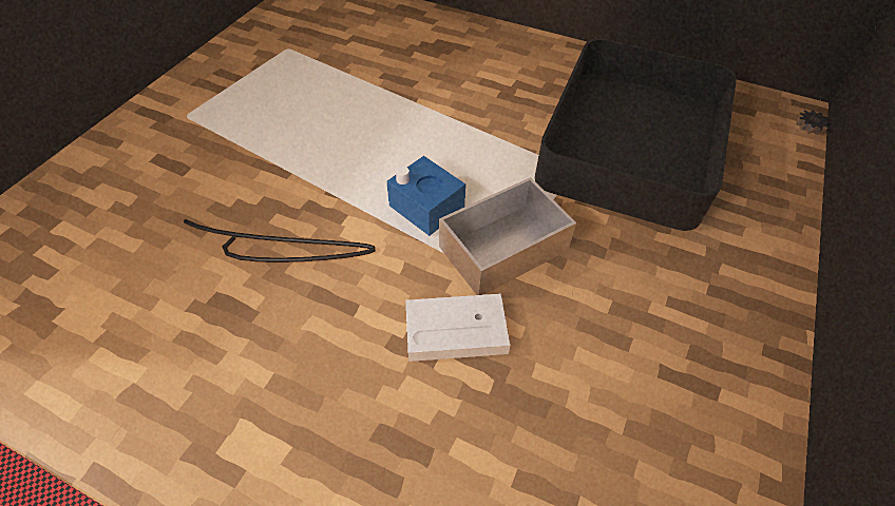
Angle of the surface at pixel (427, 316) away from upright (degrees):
90°
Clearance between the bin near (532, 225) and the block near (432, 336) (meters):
0.01 m
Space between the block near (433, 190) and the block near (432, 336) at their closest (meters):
0.11 m
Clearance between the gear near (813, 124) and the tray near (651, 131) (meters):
0.12 m
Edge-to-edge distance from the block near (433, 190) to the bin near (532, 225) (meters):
0.02 m
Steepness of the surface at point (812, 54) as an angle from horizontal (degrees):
90°
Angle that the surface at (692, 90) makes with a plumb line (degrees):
1°
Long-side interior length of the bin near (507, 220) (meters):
0.14 m
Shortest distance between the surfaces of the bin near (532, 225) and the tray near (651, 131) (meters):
0.04 m
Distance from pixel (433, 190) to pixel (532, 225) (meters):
0.14 m
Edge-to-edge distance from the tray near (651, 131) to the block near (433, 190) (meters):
0.12 m
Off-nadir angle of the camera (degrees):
38°
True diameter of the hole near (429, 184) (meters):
0.04 m
